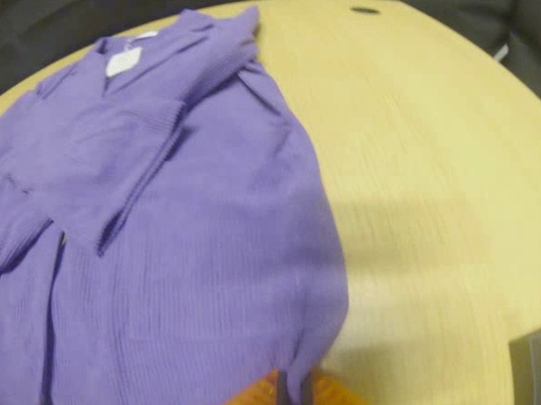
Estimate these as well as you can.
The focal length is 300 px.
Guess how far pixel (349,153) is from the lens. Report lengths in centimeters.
18.2
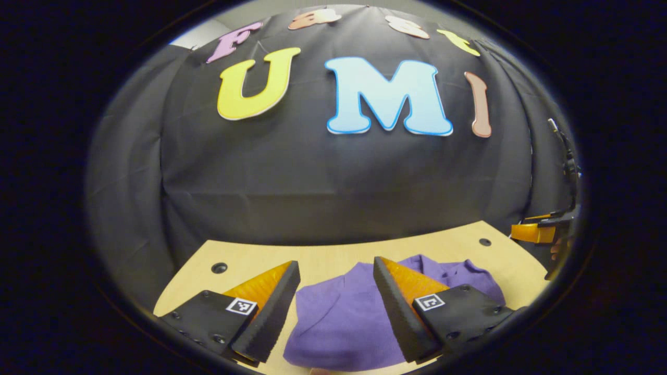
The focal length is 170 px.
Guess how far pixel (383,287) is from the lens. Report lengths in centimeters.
9.8
